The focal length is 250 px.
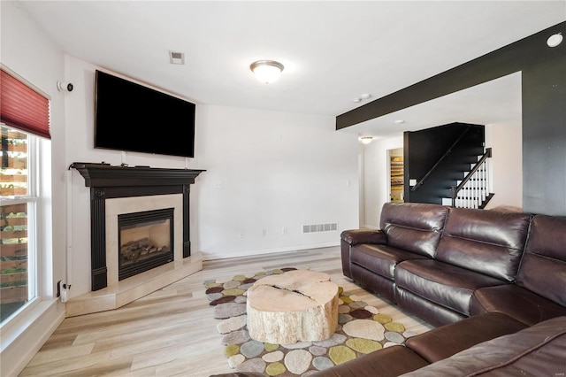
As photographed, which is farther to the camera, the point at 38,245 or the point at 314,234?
the point at 314,234

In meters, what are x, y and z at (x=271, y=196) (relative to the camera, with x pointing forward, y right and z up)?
(4.70, -0.22, -0.16)

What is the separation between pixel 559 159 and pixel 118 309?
4292 mm

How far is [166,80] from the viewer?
10.6 ft

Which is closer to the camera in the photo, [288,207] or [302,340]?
[302,340]

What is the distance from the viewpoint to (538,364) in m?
0.56

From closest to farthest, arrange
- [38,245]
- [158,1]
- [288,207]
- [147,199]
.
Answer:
[158,1] → [38,245] → [147,199] → [288,207]

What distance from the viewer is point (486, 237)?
2.25m

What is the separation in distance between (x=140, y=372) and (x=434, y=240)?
281 cm

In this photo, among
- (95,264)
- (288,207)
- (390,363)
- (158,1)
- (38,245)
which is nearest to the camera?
(390,363)

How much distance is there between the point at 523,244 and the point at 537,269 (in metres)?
0.26

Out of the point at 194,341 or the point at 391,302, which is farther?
the point at 391,302

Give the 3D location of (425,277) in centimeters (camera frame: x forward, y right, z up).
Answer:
(215, 121, -75)

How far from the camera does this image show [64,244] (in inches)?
95.9

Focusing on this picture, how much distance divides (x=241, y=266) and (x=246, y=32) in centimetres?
304

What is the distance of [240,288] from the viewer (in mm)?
3061

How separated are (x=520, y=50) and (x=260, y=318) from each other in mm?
3314

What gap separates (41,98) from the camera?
2102 mm

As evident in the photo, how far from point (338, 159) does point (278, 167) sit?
135 cm

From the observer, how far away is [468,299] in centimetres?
183

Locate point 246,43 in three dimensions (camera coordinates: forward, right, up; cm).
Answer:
(238, -34, 135)

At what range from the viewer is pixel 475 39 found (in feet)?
7.61

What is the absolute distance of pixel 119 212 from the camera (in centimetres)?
291
